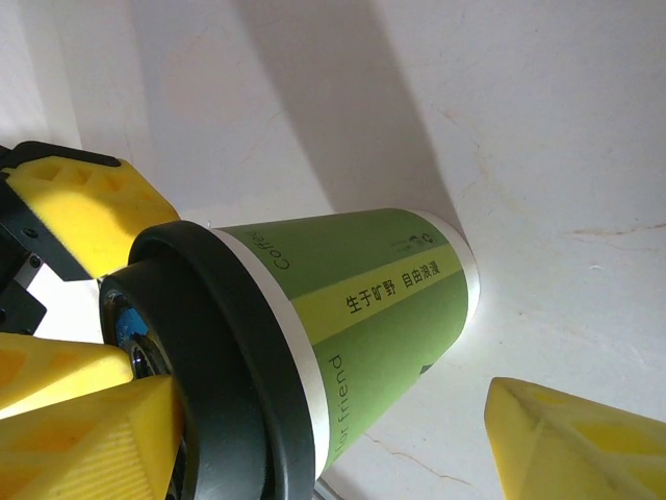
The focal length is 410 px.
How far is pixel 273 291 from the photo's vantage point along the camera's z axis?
96 mm

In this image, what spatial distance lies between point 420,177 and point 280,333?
0.11 m

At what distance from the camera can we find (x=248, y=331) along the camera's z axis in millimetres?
85

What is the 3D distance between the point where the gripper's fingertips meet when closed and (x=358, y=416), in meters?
0.02

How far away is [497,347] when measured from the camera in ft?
0.54

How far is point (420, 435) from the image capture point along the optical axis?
0.686 feet

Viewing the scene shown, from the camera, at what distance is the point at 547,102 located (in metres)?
0.13

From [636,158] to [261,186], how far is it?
19.7 centimetres

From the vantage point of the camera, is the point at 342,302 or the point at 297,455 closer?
the point at 297,455

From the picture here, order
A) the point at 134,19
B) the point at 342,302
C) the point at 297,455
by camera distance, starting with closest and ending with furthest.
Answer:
the point at 297,455
the point at 342,302
the point at 134,19

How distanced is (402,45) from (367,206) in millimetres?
71

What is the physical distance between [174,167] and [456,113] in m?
0.27

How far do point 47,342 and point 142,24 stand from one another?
0.32 metres

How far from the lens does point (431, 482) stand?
0.21 meters

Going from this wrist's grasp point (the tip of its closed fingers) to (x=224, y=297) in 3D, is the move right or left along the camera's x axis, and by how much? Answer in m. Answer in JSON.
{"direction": "left", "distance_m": 0.024}

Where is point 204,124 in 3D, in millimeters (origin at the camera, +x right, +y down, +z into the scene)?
(-92, -92, 297)

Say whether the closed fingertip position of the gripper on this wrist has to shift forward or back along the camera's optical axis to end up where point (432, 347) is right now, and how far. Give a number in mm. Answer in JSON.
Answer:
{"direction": "forward", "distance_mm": 44}

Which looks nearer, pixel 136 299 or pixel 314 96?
pixel 136 299

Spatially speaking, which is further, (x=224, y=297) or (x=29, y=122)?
(x=29, y=122)

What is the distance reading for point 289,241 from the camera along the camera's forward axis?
11.4cm

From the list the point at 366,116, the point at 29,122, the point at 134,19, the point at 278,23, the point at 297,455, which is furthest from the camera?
the point at 29,122

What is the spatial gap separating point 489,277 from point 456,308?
0.079ft

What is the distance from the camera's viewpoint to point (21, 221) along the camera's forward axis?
16.5cm

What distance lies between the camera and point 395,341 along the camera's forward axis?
0.12 metres

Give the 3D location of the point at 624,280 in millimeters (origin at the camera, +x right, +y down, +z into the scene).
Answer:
(92, 10, 126)

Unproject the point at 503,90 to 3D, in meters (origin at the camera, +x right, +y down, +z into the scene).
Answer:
(0.059, -0.055, 0.139)

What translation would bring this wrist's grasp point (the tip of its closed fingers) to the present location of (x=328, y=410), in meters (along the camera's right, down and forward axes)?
(-0.002, 0.004, 0.003)
